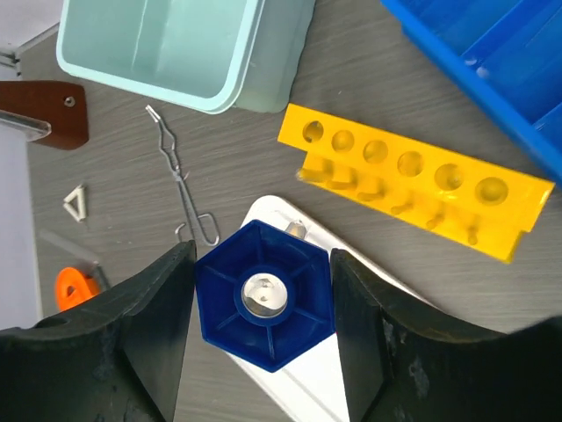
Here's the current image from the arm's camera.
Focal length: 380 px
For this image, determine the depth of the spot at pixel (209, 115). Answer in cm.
53.5 centimeters
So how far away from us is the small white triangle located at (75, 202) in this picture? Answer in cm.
68.8 centimeters
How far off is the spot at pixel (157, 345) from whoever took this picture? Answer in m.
0.097 meters
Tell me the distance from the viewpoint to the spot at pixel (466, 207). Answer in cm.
29.8 centimeters
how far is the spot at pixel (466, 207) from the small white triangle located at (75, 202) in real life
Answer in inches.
25.7 inches
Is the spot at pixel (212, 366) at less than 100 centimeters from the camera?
yes
